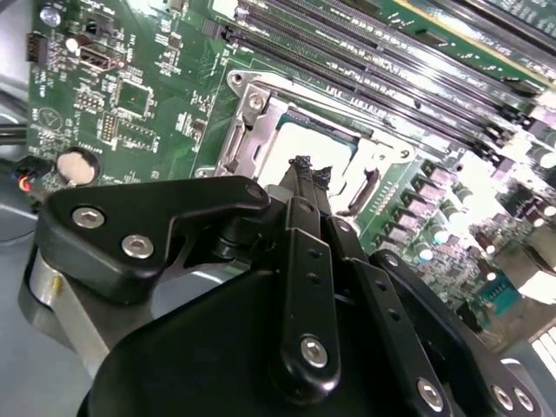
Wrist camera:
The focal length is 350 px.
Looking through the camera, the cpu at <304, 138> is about 17.1 centimeters away.
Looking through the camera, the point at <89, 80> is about 17.0 centimeters away.
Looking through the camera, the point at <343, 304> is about 9.1 centimeters away.
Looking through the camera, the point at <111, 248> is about 6.8 centimeters away.
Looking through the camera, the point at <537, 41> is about 14.5 centimeters away.
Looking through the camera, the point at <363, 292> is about 8.8 centimeters away.
